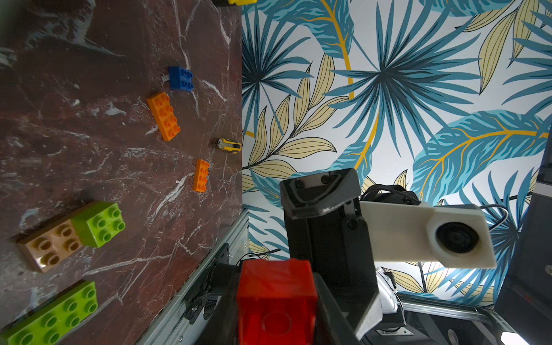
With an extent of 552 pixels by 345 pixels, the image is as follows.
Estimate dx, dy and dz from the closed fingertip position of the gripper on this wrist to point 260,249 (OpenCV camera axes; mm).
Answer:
(-63, 258, 731)

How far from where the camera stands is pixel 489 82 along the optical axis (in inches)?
22.85

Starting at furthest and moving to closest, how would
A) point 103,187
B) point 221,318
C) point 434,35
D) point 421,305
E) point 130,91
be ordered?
point 421,305 > point 434,35 > point 130,91 > point 103,187 > point 221,318

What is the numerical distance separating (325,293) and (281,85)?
0.692m

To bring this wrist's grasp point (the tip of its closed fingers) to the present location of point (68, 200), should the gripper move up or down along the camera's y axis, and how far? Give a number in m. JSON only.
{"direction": "up", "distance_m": 0.024}

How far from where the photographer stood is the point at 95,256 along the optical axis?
0.221 m

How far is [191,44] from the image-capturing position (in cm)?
37.1

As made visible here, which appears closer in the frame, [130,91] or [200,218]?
[130,91]

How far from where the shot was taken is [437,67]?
59.6cm

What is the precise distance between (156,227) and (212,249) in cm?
23.1

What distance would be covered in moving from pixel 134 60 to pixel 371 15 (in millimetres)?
675

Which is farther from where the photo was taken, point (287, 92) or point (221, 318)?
point (287, 92)

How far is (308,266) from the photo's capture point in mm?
89

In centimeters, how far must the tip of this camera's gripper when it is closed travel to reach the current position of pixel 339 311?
3.5

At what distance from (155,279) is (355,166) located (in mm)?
637

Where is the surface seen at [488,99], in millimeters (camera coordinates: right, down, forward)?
(651, -207, 588)

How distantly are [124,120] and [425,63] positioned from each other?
0.789m

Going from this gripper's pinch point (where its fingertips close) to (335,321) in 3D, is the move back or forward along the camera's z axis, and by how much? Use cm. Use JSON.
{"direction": "back", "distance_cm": 3.1}

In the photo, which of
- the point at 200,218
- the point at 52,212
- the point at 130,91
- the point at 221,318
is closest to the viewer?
the point at 221,318

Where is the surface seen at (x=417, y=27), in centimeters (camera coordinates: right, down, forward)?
(43.4, -41.1, 58.5)

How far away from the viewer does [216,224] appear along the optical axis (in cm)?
53.0

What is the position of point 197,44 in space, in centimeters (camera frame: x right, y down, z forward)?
(-15.6, -24.1, 39.0)

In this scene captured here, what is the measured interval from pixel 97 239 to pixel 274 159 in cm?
58.3

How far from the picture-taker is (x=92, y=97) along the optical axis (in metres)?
0.208

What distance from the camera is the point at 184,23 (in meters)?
0.346

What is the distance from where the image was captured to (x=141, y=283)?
0.944 feet

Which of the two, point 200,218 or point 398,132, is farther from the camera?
point 398,132
